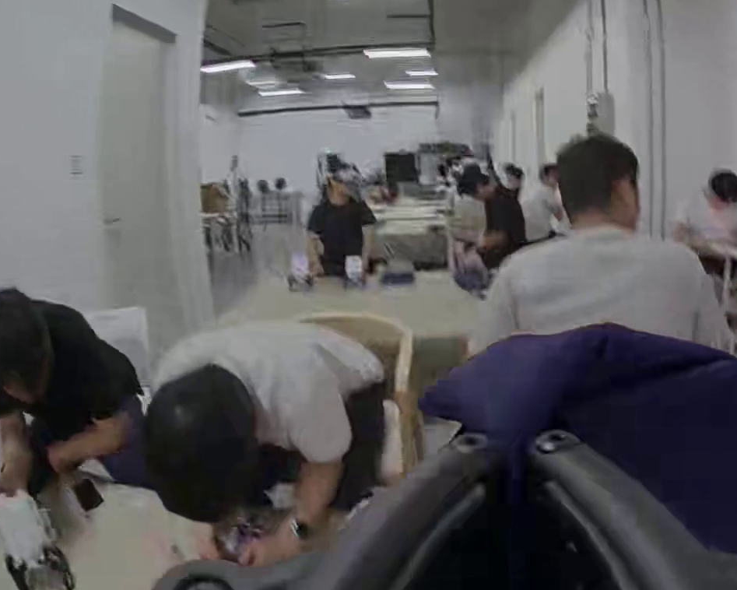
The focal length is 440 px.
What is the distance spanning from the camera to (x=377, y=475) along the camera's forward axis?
1.12 m

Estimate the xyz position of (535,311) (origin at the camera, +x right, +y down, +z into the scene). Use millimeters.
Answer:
(353, 41, 901)

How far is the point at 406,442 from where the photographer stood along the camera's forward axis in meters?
1.19

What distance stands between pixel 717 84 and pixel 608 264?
9.891 feet

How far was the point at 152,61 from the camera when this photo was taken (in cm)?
276.3

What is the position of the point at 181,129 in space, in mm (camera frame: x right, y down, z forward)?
(-1554, -1210, 3246)

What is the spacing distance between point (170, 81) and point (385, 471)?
3203mm

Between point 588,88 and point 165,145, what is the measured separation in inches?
154.08

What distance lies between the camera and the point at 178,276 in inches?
129.78

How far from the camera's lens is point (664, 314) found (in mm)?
747

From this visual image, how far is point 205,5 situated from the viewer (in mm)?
3294

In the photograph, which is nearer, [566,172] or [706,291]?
[706,291]

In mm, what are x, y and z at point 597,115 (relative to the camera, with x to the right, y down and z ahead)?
(1999, -1618, 3361)

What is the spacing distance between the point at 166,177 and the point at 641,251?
10.724 ft

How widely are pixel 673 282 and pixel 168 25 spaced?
3.63 metres

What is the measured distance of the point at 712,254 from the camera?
7.317 ft

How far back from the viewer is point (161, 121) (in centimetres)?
301.4

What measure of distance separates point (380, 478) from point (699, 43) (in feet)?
12.55

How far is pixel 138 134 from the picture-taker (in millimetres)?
2786
